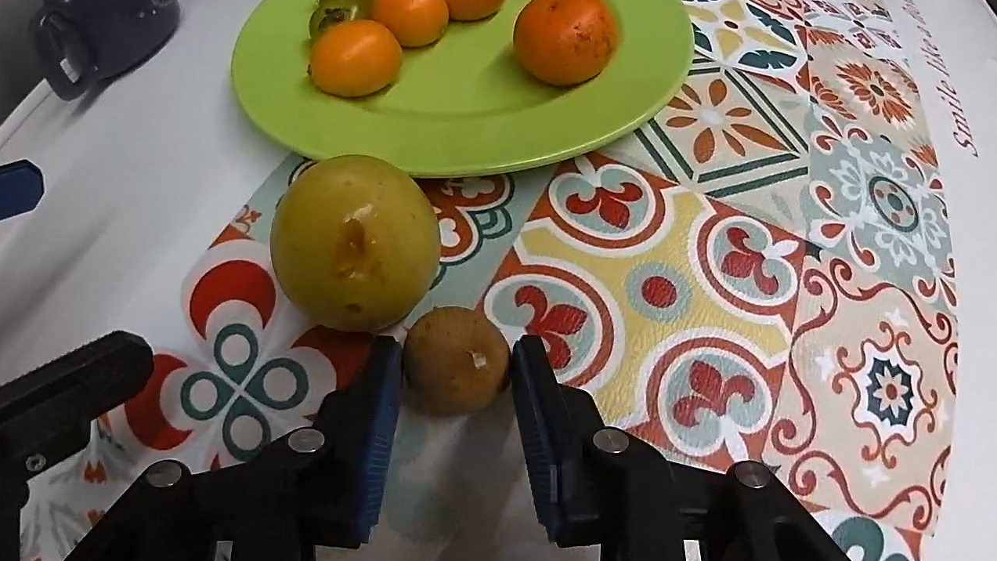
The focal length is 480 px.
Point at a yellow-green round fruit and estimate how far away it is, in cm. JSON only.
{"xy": [355, 237], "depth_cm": 11.2}
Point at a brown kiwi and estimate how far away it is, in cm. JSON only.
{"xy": [456, 353], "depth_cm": 11.4}
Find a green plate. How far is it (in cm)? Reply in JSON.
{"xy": [460, 110], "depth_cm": 18.9}
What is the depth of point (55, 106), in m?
0.253
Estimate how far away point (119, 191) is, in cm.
19.3
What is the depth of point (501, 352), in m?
0.119
